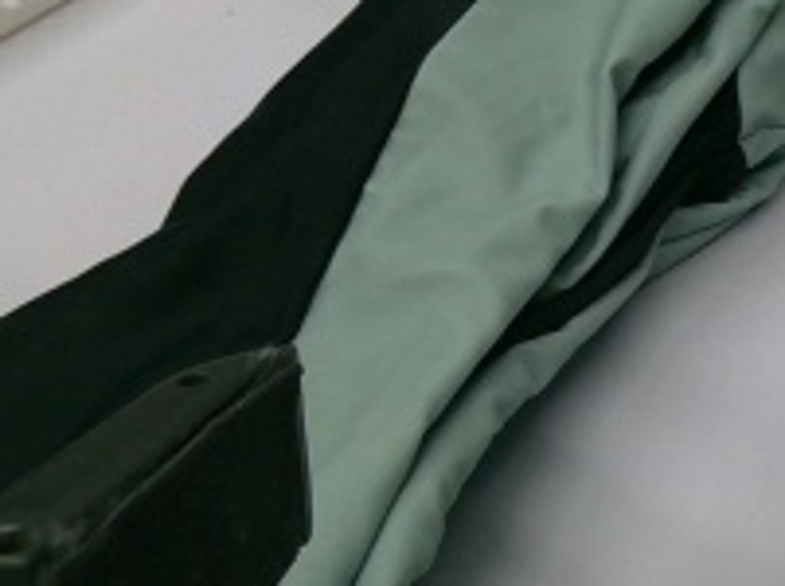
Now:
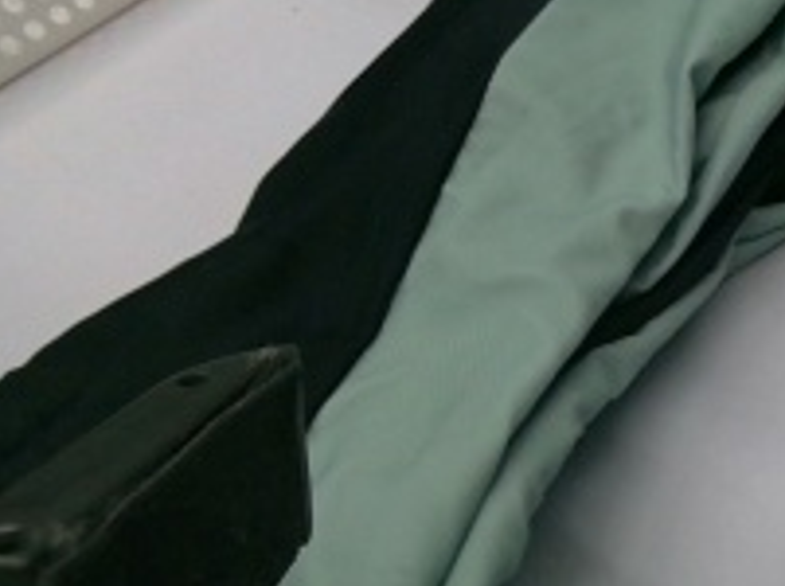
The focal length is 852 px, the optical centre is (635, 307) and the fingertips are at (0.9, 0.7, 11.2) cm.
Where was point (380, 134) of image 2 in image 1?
[303, 132]
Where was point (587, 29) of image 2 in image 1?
[512, 29]
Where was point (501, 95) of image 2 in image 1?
[426, 94]
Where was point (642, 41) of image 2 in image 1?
[566, 41]
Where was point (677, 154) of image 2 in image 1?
[599, 153]
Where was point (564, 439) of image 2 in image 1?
[482, 434]
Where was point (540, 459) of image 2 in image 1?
[457, 454]
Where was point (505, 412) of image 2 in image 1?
[421, 407]
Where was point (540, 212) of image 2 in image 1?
[462, 210]
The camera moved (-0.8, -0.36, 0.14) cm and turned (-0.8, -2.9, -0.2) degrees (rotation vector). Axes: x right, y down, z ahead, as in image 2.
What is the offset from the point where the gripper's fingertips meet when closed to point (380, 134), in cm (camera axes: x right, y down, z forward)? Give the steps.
Match in image 1: (303, 132)
Lens distortion: small
Corrected for the turn = (303, 132) rotated by (0.8, 2.9, 0.2) degrees = (351, 122)
Parallax in x = 351 - 380 = -29 px
Pixels from centre = 351 - 635 = -284 px
Depth = (focal length * move right - pixels from centre * move ahead) / parallax = (852 * (-0.8) - (-284) * 0.14) / (-29) = (-681.6 - (-39.76)) / (-29) = -641.84 / (-29) = 22.1 cm
Right of the camera = (x - centre x) * depth / focal length = (380 - 635) * 22.1 / 852 = -6.6 cm
Down from the camera = (y - centre y) * depth / focal length = (134 - 307) * 22.1 / 852 = -4.5 cm
Offset = (right, down, depth) - fingertips = (-6.6, -4.5, 22.1) - (0.9, 0.7, 11.2) = (-7.5, -5.2, 10.9) cm
Would the fingertips close on that exact spot? no
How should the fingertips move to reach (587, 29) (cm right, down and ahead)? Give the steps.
Match in image 1: (512, 29)
Lens distortion: small
Corrected for the turn = (512, 29) rotated by (0.8, 2.9, 0.2) degrees = (556, 17)
Parallax in x = 556 - 587 = -31 px
Pixels from centre = 556 - 635 = -79 px
Depth = (focal length * move right - pixels from centre * move ahead) / parallax = (852 * (-0.8) - (-79) * 0.14) / (-31) = (-681.6 - (-11.06)) / (-31) = -670.54 / (-31) = 21.6 cm
Right of the camera = (x - centre x) * depth / focal length = (587 - 635) * 21.6 / 852 = -1.2 cm
Down from the camera = (y - centre y) * depth / focal length = (29 - 307) * 21.6 / 852 = -7.0 cm
Offset = (right, down, depth) - fingertips = (-1.2, -7.0, 21.6) - (0.9, 0.7, 11.2) = (-2.1, -7.7, 10.4) cm
Would the fingertips close on that exact spot? no
